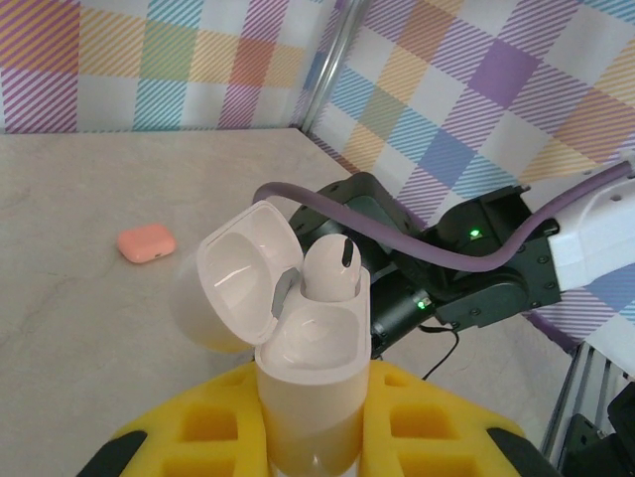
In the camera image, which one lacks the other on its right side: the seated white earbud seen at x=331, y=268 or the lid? The seated white earbud
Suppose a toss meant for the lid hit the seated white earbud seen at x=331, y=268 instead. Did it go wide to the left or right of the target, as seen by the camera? Right
